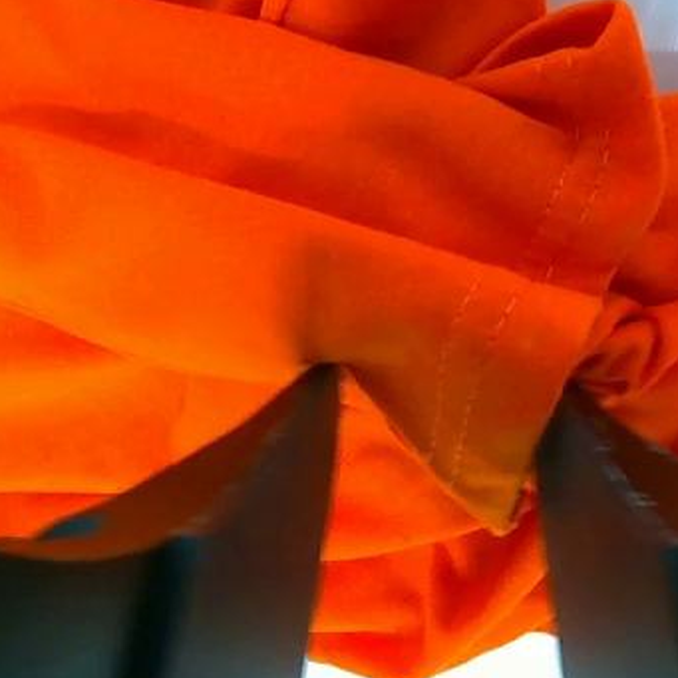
Operator: Where does the orange cloth at pixel (199, 100) sit laterally compared with the fingertips, in centimetres? Positive means right.
Robot: -4.6
Operator: How far forward until the jaws are level with the orange cloth at pixel (199, 100), in centimetres?
Robot: 4.3
